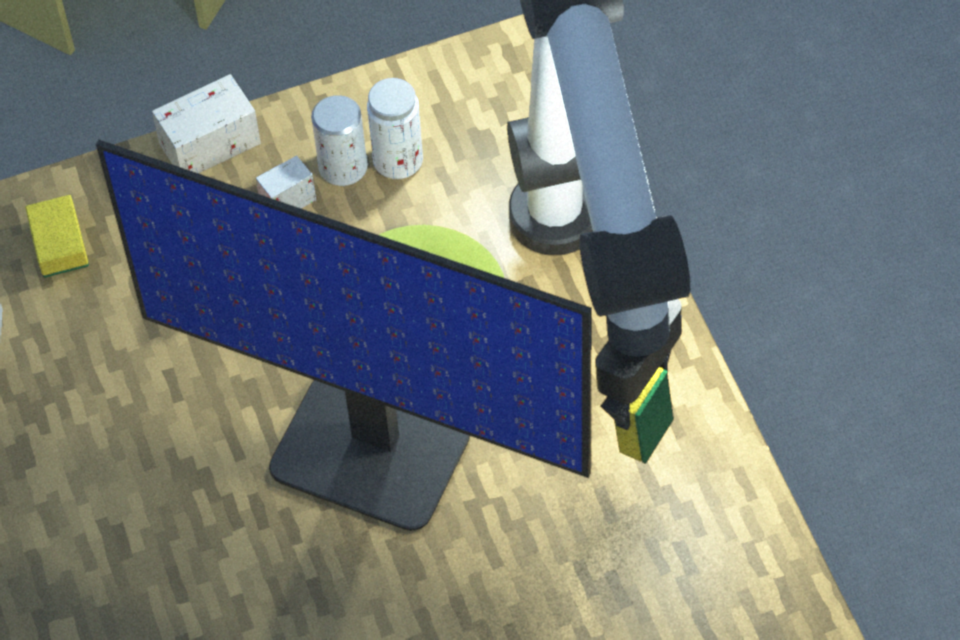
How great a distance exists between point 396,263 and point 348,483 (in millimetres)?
479

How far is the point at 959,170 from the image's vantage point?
4.45 metres

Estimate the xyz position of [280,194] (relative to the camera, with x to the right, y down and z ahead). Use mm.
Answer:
(-263, -166, 3453)

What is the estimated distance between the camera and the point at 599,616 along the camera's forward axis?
3.17 meters

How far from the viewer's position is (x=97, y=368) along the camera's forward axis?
11.103ft

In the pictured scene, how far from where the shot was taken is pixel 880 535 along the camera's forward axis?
4087 mm

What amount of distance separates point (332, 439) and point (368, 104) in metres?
0.46

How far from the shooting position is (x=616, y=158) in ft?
9.44

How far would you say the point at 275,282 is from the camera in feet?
9.94

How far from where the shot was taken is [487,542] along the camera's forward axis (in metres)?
3.23

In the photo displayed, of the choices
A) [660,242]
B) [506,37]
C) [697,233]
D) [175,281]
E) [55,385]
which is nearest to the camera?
[660,242]

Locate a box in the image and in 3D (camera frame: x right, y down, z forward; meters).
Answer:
(288, 183), at (-0.253, -0.180, 3.457)

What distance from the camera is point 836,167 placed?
4462mm

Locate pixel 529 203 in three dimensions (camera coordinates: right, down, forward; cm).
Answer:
(6.5, -15.3, 343.2)

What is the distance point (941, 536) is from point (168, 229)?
1.57 m

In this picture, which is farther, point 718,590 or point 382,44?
point 382,44

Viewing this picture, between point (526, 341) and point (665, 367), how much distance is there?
253 mm

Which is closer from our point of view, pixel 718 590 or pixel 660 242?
pixel 660 242
